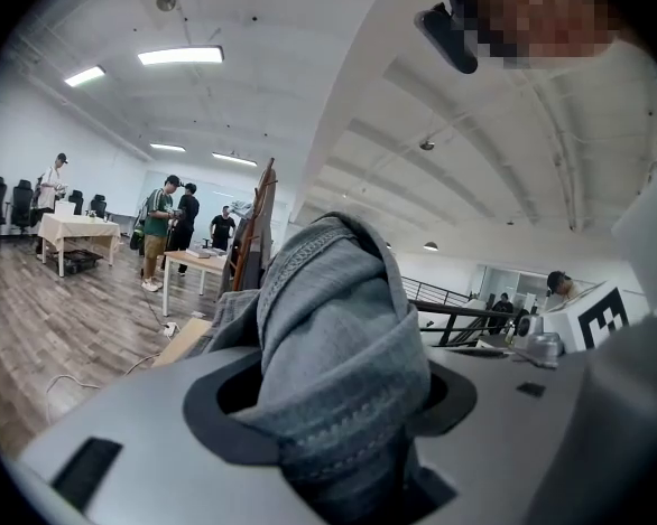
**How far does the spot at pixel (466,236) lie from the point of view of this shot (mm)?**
5113 millimeters

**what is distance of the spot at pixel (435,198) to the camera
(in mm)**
4443 millimeters

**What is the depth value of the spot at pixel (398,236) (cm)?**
732.0 centimeters

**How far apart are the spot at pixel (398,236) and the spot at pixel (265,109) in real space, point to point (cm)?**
679.1 centimeters

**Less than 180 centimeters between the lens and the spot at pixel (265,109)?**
no

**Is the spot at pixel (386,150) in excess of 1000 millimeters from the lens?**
yes

